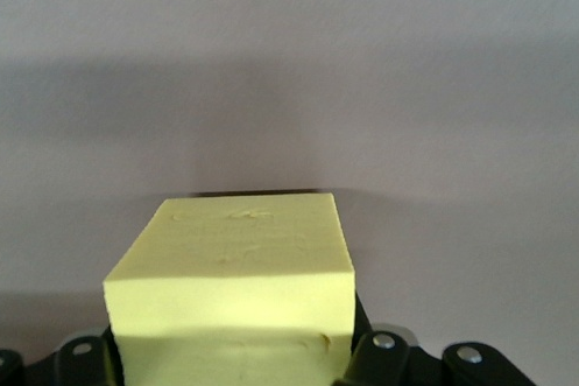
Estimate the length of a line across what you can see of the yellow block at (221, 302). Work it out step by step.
Actual size ≈ 5.9 cm
Edges: (106, 302), (353, 302)
Apparent size = 353 − 106 = 247 px
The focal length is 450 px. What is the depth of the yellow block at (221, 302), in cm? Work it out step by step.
Depth = focal length × actual size ÷ apparent size = 450 × 5.9 ÷ 247 = 10.7 cm
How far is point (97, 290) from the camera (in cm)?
19.1
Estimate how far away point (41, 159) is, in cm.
17.7
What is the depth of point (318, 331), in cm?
10.8
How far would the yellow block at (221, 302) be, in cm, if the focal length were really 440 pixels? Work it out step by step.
Depth = focal length × actual size ÷ apparent size = 440 × 5.9 ÷ 247 = 10.5 cm
